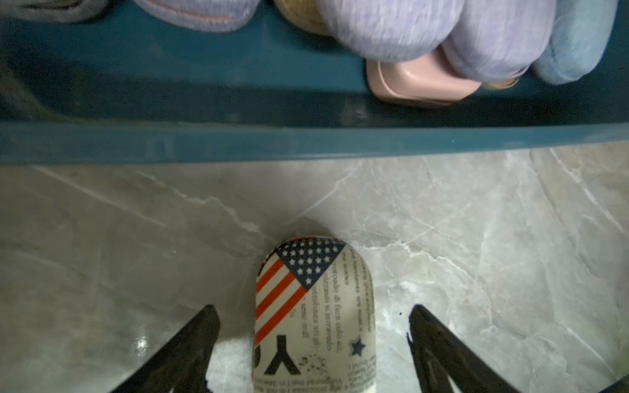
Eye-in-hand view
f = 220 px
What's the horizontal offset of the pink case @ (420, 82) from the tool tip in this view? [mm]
Right: 59 millimetres
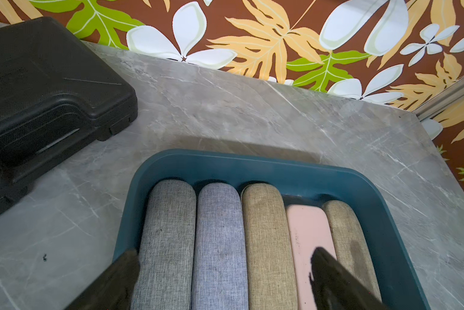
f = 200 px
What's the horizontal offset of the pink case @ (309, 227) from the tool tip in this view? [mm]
Right: 120 millimetres
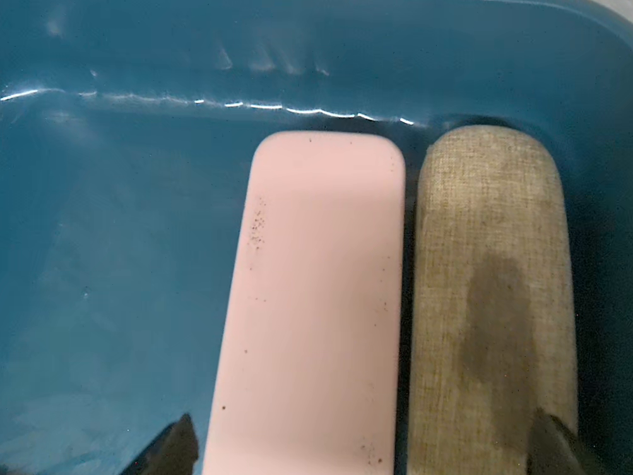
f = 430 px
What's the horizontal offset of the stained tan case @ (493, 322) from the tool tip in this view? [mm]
Right: 52 millimetres
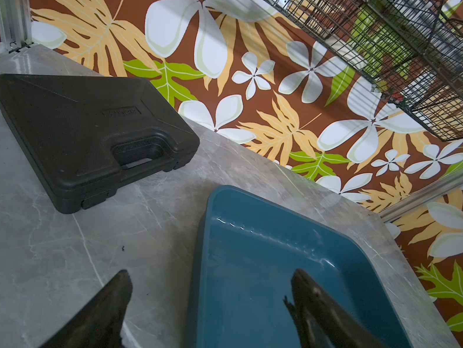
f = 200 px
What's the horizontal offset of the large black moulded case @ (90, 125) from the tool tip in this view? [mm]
Left: 161 millimetres
